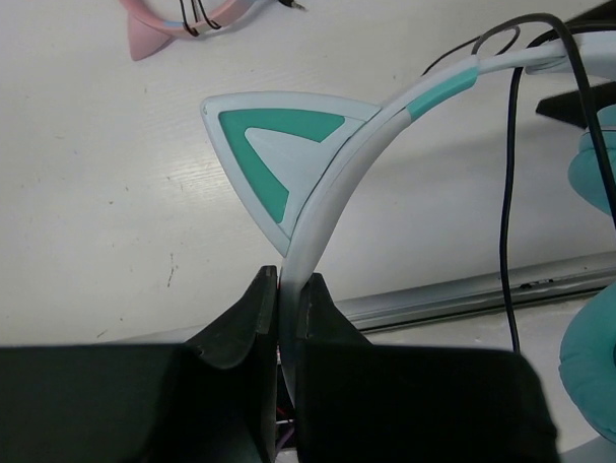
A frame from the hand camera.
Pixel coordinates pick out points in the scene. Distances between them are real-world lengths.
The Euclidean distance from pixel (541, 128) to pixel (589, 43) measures 0.328 m.
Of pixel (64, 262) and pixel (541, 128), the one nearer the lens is pixel (541, 128).
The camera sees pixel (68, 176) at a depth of 0.454 m.
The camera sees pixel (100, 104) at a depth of 0.439 m.
